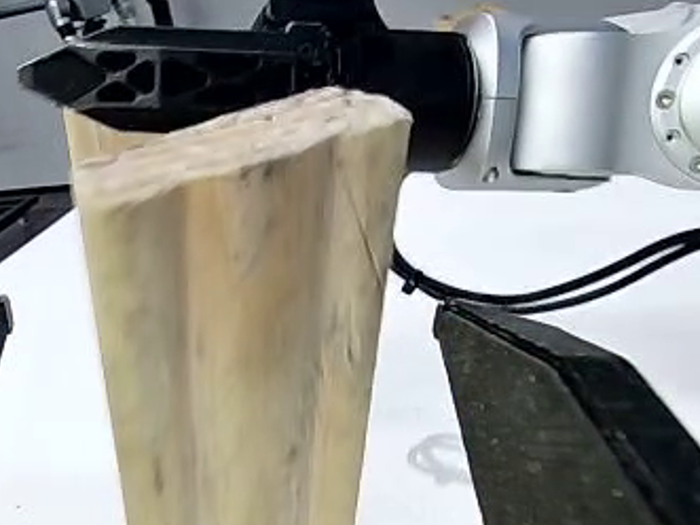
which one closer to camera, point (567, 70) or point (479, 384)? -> point (479, 384)
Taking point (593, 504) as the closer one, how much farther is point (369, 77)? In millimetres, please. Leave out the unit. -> 151
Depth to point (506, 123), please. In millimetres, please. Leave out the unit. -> 236
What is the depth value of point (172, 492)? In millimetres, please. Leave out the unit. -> 94
